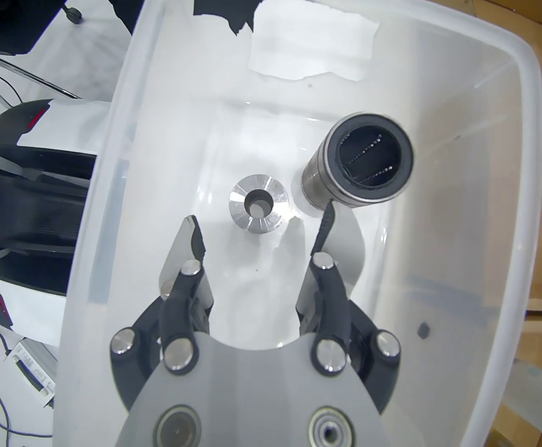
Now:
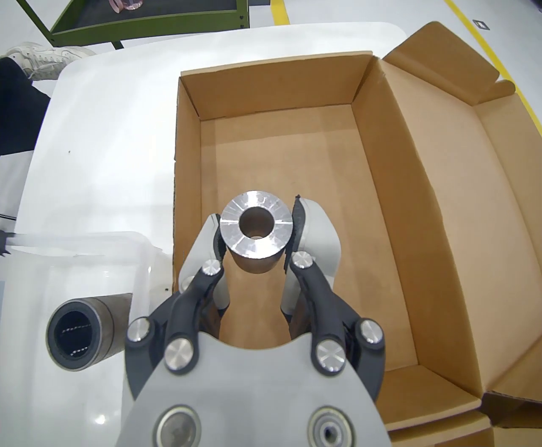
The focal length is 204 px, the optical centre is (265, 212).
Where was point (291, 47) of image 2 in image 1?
out of view
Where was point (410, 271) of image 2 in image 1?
out of view
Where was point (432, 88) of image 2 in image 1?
out of view
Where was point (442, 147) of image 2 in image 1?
out of view
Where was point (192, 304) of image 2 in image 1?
on the gripper
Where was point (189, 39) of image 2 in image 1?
out of view
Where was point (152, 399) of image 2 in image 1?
on the gripper
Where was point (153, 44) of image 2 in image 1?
out of view
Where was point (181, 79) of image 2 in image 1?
out of view
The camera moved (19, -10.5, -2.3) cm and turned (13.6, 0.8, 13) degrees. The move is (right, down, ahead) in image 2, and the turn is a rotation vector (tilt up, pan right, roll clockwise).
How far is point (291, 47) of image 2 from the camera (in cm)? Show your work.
Match in image 1: out of view, so can't triangulate
Depth by eye ≈ 29.9 cm
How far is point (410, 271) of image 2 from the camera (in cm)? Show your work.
Match in image 1: out of view, so can't triangulate
Depth by eye ≈ 18.2 cm
